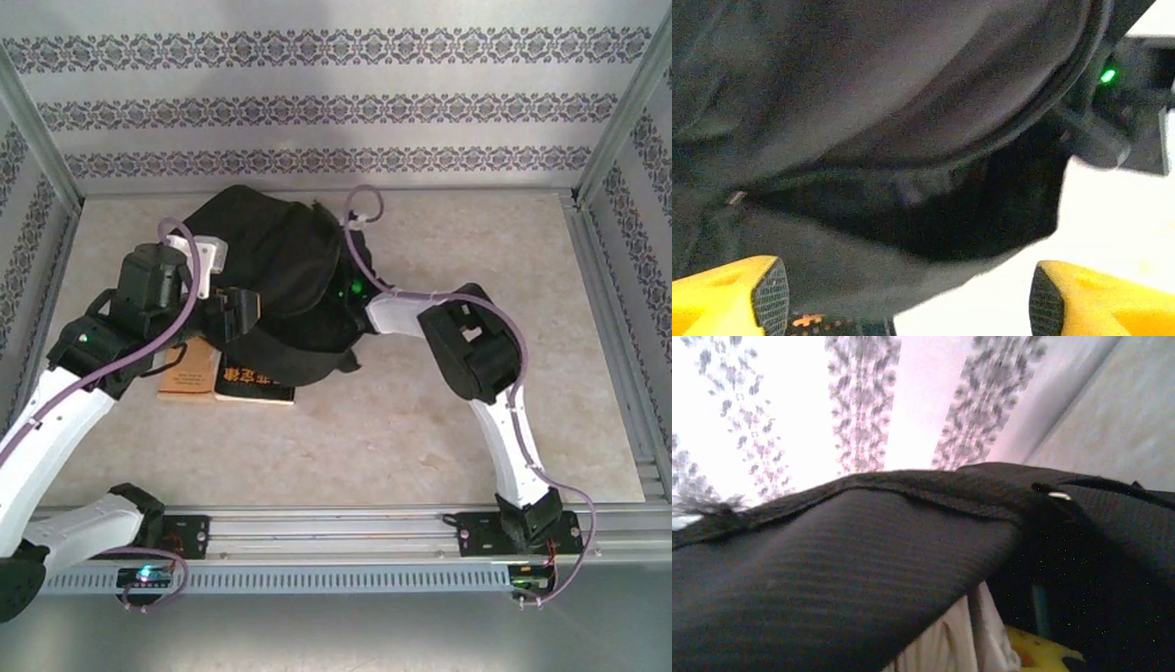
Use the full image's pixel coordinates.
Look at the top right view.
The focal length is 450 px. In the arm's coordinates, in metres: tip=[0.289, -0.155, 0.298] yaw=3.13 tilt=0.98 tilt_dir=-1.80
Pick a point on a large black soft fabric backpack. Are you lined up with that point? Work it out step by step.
Large black soft fabric backpack: at (832, 10)
Going straight down, the gripper lands at: (789, 331)
Error right in the image ≈ -0.017 m, after correcting for the viewing angle (in raw pixels, the point is right of the landing spot)
Error up in the image ≈ 0.104 m
Image right, in the arm's axes = (cos(yaw), sin(yaw)) = (cos(3.13), sin(3.13)) = (-1.000, 0.012)
Image up, in the arm's axes = (-sin(yaw), cos(yaw)) = (-0.012, -1.000)
Move = error right × image right + error up × image up = -0.017 × (-1.000, 0.012) + 0.104 × (-0.012, -1.000) = (0.016, -0.104) m
Goal = tip + move = (0.289, -0.155) + (0.016, -0.104) = (0.305, -0.259) m
Length of the move = √(0.016² + (-0.104)²) = 0.105 m
Lined up (within 0.02 m)? 0.105 ≥ 0.02, so no
